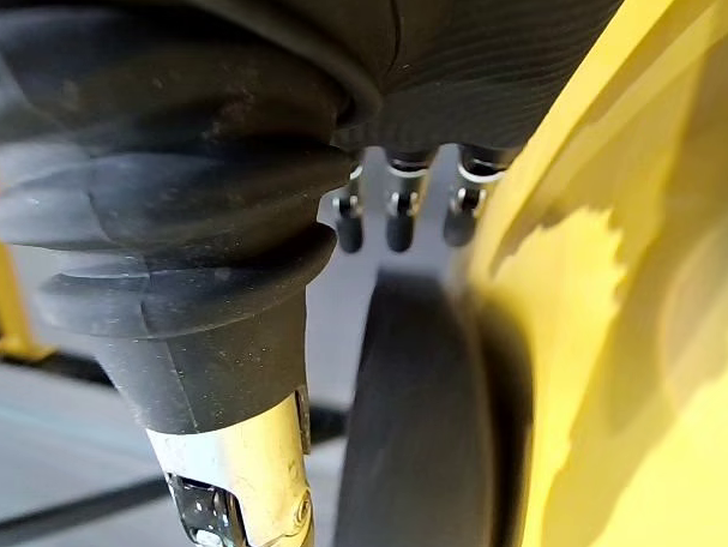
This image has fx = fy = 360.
<question>What depth would a depth sensor at the camera report for the surface at [217, 500]? Use a full sentence.</question>
<answer>Along the camera's viewing axis, the surface at [217, 500] is 7.8 cm out.</answer>
<question>does the surface at [480, 80] sit further than 10 cm away from the lens</question>
<answer>no</answer>
<question>What's the z-distance of the surface at [276, 322] from the camera? Use a full sentence.</question>
<answer>Seen from the camera, the surface at [276, 322] lies at a depth of 6.7 cm.</answer>
<question>In three-dimensional space, how far apart are the surface at [217, 500] and the surface at [522, 83]? Use a full sentence.</question>
<answer>In the real scene, the surface at [217, 500] and the surface at [522, 83] are separated by 11.3 cm, point to point.</answer>
<question>What depth does the camera see the surface at [174, 482] at? Use a full sentence.</question>
<answer>The surface at [174, 482] appears at a camera distance of 8.1 cm.</answer>
<question>Could you work out the distance between the surface at [282, 350] and the surface at [174, 482]? Use a full sentence.</question>
<answer>The surface at [282, 350] and the surface at [174, 482] sit about 4.5 cm from each other.</answer>
